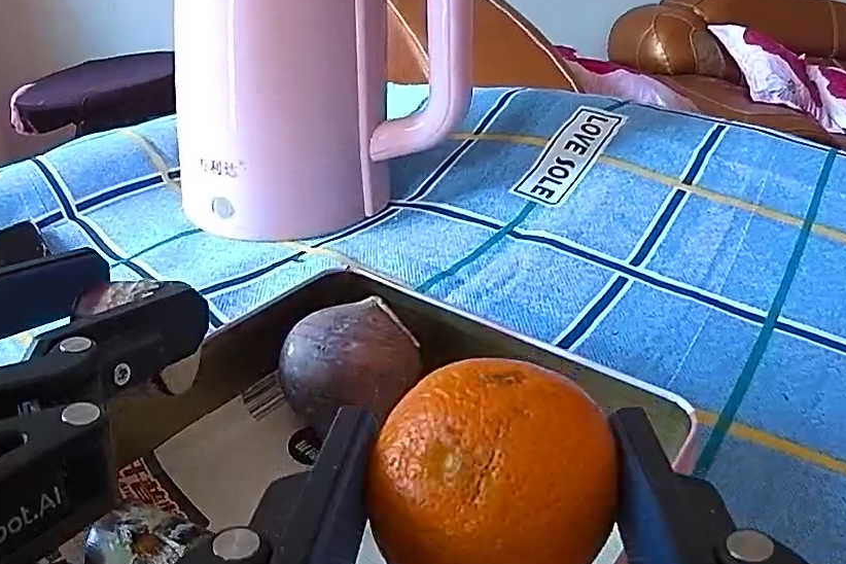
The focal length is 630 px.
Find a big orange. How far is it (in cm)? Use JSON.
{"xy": [492, 467], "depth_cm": 9.4}
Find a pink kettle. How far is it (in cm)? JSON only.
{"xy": [286, 138], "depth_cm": 33.5}
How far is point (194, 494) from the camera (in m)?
0.184
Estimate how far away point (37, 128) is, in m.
1.386
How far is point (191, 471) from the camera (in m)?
0.191
